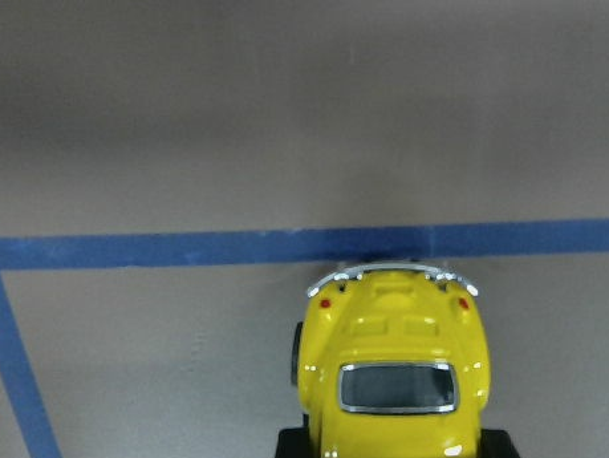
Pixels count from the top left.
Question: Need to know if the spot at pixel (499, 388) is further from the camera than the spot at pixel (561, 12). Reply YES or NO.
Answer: YES

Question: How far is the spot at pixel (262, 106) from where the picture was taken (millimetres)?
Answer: 156 mm

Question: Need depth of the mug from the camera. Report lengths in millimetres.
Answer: Mug not found

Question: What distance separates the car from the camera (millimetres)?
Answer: 128 mm

